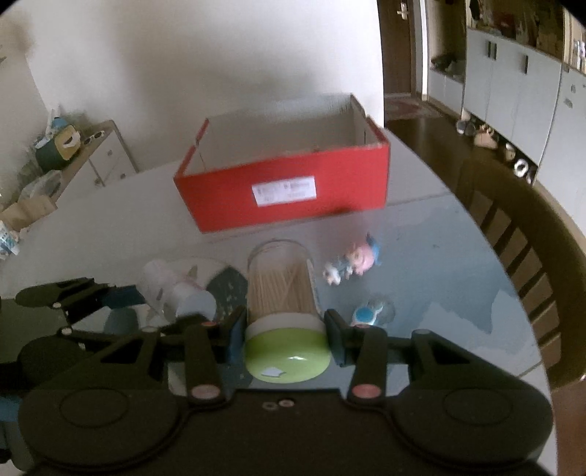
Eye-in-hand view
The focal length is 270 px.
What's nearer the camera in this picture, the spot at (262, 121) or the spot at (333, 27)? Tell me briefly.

Pretty sure it's the spot at (262, 121).

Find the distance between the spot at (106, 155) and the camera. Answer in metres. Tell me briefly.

The camera is 0.941 metres from the spot at (106, 155).

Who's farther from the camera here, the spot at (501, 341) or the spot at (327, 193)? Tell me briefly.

Looks like the spot at (327, 193).

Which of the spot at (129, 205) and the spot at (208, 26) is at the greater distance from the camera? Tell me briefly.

The spot at (208, 26) is more distant.

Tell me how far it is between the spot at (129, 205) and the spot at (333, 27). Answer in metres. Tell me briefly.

~1.045 metres

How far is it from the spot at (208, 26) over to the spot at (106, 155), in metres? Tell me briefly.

approx 0.689 metres

